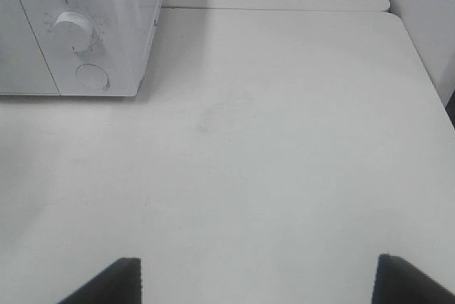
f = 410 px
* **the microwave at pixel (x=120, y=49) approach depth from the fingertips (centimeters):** 37
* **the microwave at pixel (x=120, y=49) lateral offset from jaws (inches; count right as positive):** -6
